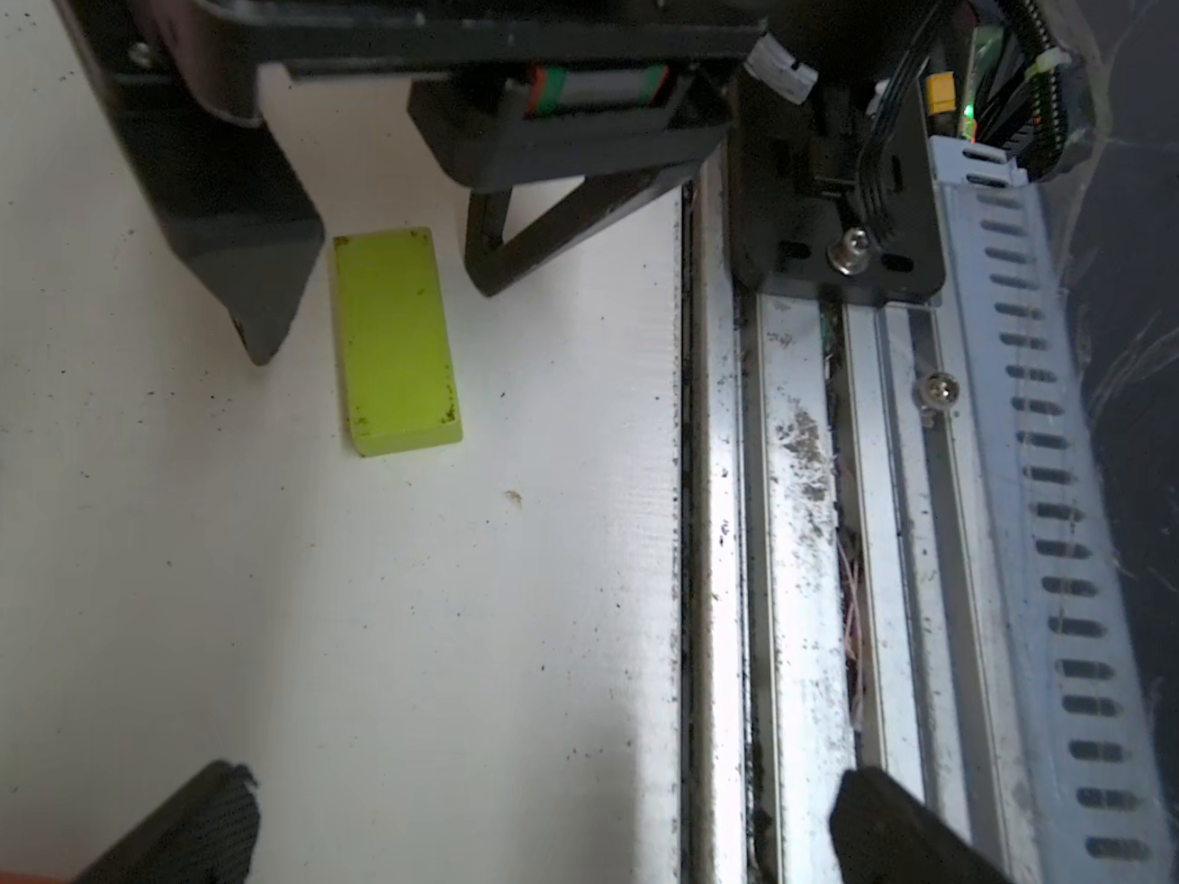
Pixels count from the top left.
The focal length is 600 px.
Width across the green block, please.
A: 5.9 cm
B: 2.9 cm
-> B
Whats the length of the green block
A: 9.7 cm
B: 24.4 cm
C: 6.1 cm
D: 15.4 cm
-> C
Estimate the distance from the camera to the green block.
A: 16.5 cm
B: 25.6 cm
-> A
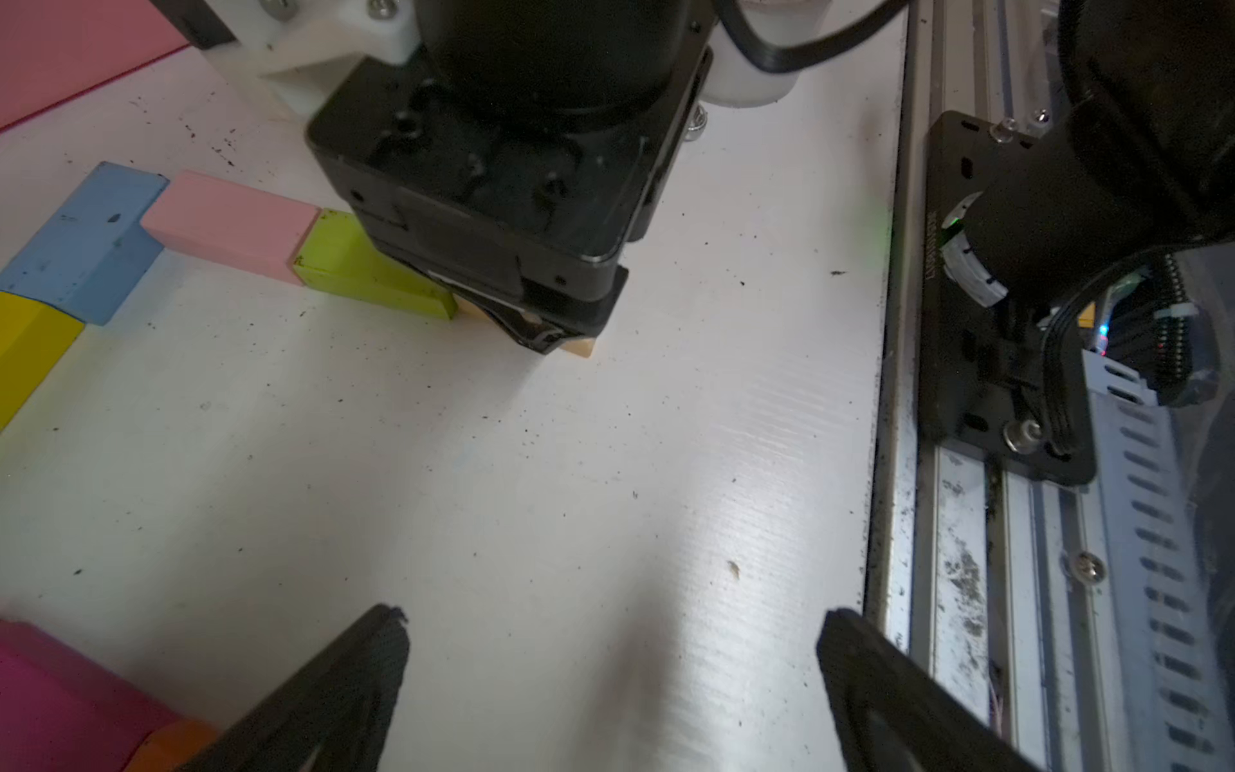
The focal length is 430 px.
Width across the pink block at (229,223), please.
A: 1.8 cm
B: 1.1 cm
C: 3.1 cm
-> C
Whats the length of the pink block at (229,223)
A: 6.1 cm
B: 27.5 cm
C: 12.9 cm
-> A
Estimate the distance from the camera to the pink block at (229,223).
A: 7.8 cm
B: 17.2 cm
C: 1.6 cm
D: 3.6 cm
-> B
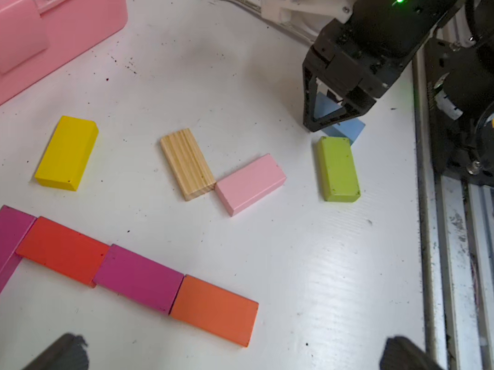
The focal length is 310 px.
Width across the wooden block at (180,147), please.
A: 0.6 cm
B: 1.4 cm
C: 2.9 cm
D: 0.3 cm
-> C
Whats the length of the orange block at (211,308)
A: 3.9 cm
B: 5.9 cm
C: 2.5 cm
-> B
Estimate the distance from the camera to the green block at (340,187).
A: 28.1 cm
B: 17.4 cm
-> A
